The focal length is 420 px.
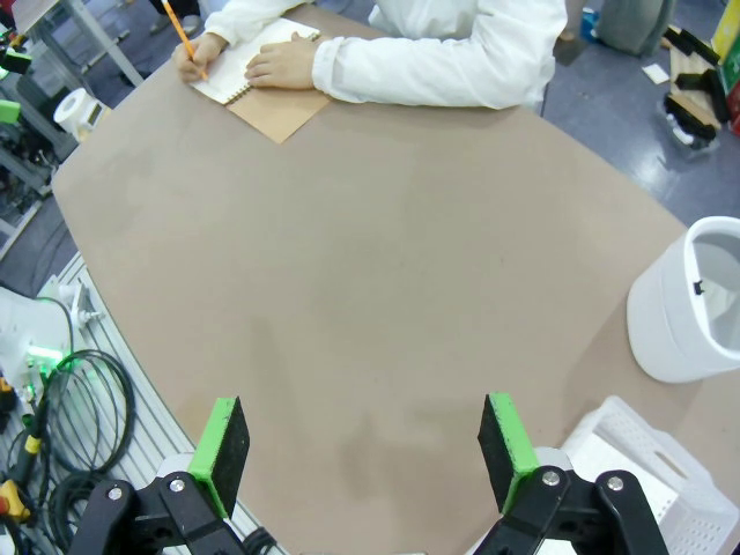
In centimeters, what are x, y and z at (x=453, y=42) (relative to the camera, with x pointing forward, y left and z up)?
(48.0, -10.9, 32.1)

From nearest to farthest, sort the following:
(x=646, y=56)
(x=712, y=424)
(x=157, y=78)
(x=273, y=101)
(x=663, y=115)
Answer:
1. (x=712, y=424)
2. (x=273, y=101)
3. (x=157, y=78)
4. (x=663, y=115)
5. (x=646, y=56)

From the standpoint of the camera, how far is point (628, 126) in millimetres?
1483

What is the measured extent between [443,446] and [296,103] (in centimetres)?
49.5

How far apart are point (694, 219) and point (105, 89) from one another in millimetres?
3308

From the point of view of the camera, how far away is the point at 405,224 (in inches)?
18.88

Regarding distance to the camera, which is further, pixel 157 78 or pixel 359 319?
pixel 157 78

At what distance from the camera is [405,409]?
412 millimetres

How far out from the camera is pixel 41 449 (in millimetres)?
559

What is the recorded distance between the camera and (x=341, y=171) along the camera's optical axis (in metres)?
0.517

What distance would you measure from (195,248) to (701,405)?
648 millimetres

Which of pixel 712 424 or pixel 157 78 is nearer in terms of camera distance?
pixel 712 424

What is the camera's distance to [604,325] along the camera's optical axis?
407 mm

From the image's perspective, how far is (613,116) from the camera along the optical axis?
4.957 feet

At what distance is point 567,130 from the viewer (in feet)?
5.000

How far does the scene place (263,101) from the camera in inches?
22.90

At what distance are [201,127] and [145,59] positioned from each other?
2.366 meters

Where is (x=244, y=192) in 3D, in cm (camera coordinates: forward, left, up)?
(53.1, 16.7, 12.5)

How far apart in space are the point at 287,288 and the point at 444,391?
20.9cm

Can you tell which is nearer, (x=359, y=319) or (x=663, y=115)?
(x=359, y=319)

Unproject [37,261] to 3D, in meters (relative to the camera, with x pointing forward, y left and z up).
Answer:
(1.752, 1.790, 0.138)

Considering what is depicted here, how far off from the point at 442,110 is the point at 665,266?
1.146 ft

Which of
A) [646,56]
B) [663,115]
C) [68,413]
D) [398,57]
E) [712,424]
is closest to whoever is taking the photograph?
[712,424]
